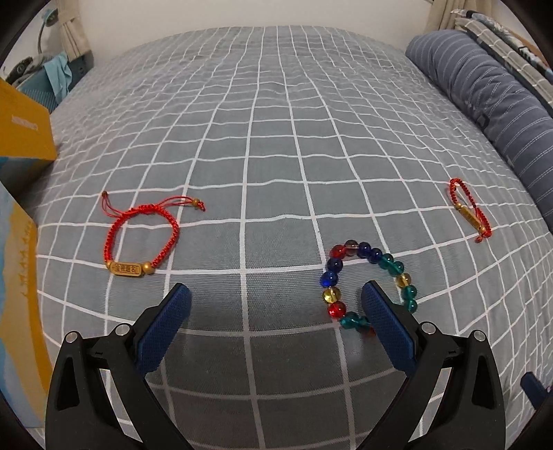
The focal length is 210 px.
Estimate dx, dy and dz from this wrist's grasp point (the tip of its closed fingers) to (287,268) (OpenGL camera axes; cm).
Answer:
(0.8, 1.0, 0.4)

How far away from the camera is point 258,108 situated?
9.90 inches

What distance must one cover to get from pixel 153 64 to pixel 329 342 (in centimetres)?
80.0

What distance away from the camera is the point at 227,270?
0.124m

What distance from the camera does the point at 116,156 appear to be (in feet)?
0.628

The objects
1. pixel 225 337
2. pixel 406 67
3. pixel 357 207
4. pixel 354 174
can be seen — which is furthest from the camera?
pixel 406 67

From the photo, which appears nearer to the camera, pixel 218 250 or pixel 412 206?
pixel 218 250

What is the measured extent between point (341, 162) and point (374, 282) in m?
0.125

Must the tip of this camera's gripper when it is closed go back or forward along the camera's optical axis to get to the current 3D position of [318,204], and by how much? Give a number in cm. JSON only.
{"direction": "forward", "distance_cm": 2.6}

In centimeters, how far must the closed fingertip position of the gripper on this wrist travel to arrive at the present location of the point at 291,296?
1.8

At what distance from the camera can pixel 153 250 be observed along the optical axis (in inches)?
5.10

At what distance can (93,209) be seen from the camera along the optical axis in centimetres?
14.6

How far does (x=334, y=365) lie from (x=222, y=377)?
0.060 meters

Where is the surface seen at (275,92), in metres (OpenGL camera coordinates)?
(0.001, 0.213, -0.288)

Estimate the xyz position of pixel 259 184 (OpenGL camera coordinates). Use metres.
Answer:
(-0.012, 0.034, -0.166)

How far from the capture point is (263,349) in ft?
0.323

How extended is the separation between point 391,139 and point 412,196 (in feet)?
0.348

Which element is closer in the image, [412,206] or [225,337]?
[225,337]

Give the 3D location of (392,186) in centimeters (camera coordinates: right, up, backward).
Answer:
(10.8, 3.8, -17.2)

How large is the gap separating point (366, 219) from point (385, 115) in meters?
0.245

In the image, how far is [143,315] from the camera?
0.073 m

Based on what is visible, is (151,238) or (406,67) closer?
(151,238)

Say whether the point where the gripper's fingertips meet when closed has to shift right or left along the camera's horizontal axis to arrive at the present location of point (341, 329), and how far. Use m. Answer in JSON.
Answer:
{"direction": "right", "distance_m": 0.037}

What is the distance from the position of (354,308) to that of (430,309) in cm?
6.1

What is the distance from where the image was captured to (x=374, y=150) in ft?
0.673

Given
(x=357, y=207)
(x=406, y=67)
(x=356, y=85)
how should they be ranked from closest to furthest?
1. (x=357, y=207)
2. (x=356, y=85)
3. (x=406, y=67)

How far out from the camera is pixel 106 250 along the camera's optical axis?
4.85 inches
